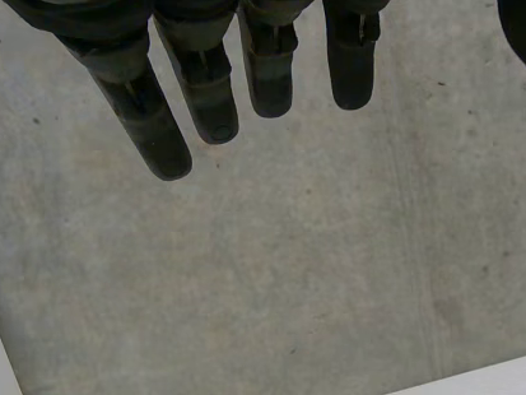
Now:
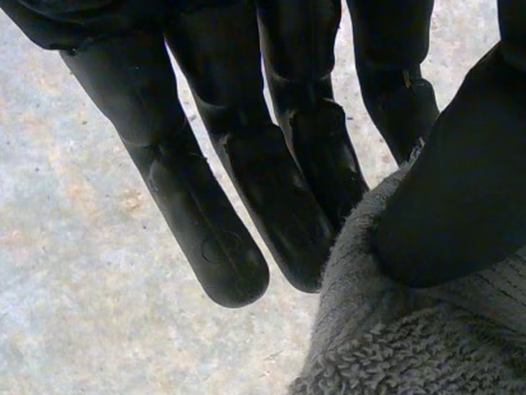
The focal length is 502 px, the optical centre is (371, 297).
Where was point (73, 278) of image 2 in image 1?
[143, 206]
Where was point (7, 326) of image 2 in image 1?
[76, 244]
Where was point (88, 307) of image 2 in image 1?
[153, 237]
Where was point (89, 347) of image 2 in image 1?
[149, 276]
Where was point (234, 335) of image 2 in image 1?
[289, 288]
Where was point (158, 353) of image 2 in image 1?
[213, 294]
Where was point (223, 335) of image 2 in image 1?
[278, 286]
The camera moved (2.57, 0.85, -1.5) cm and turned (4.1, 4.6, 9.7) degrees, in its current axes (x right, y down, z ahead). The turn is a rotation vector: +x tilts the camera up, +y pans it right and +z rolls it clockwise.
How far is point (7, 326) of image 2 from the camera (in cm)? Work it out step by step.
Match in image 1: (76, 244)
Lens distortion: too large to triangulate
Depth ≈ 62.4 cm
